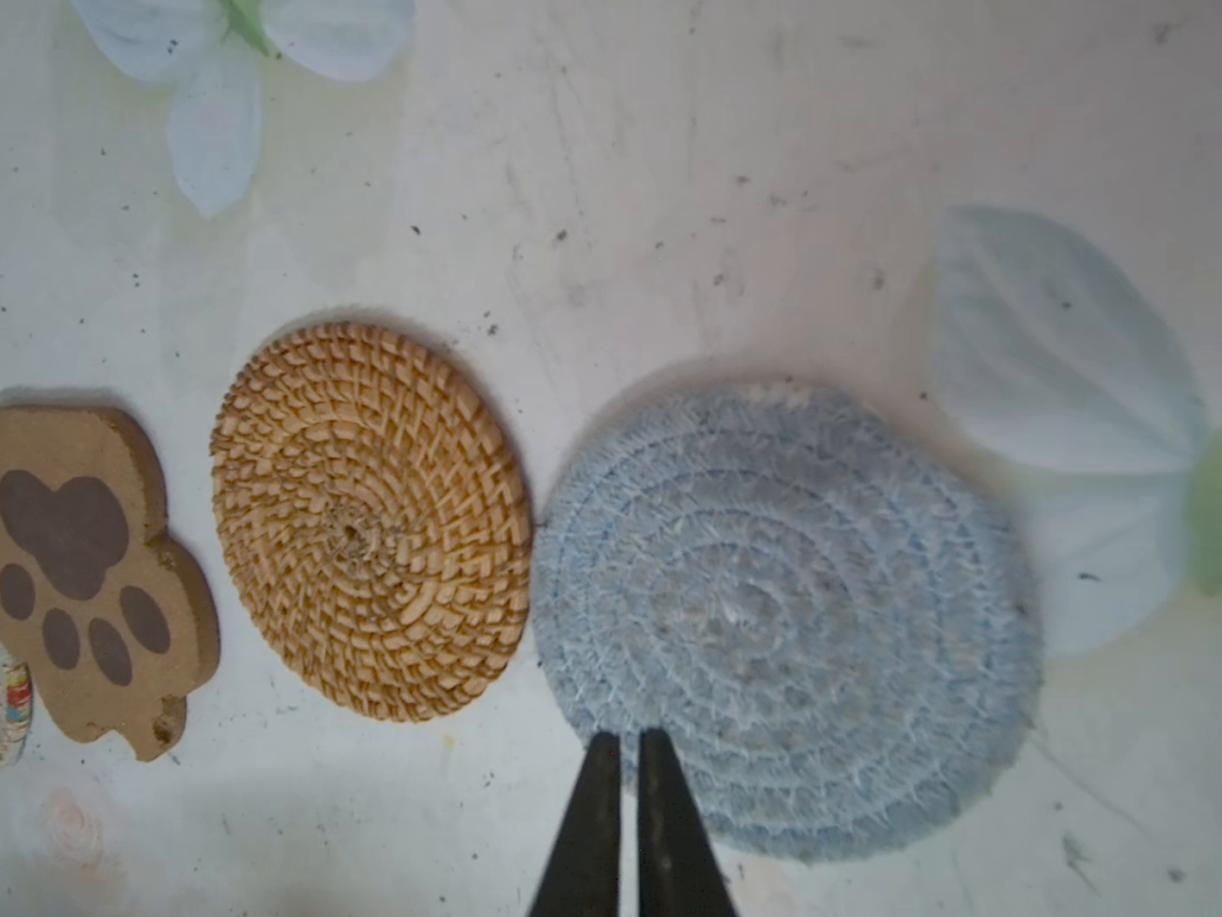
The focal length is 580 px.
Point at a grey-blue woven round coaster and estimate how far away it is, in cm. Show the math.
Pixel: (787, 618)
Edges: (568, 461), (1000, 774)
Size in pixels = √((1000 − 568)² + (774 − 461)²) = 533 px
Actual size ≈ 11.2 cm
Depth = focal length × actual size / size in pixels = 580 × 11.2 / 533 = 12.2 cm
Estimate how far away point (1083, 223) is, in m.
0.101
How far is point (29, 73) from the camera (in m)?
0.175
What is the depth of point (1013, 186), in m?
0.104
